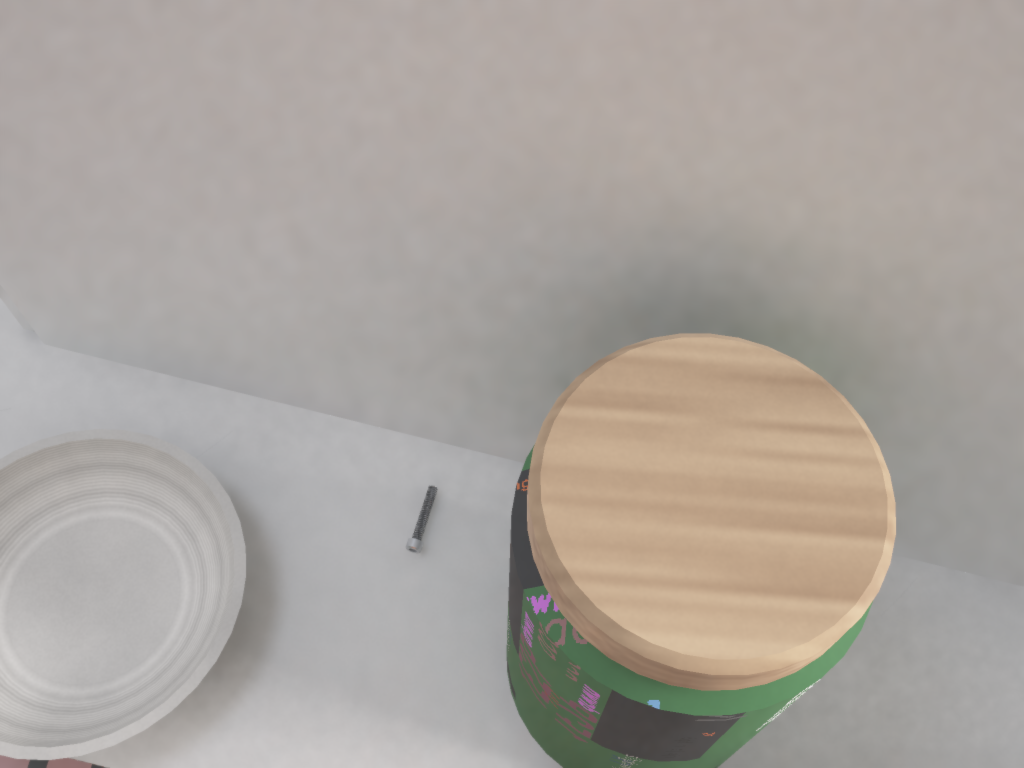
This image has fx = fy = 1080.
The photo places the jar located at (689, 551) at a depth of 7 in.
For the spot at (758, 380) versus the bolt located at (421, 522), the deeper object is the bolt located at (421, 522).
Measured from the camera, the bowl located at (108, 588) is 12 in away.
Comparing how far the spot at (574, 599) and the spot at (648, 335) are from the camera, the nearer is the spot at (574, 599).
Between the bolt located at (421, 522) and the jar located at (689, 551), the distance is 6 in.
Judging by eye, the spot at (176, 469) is 12 in from the camera.
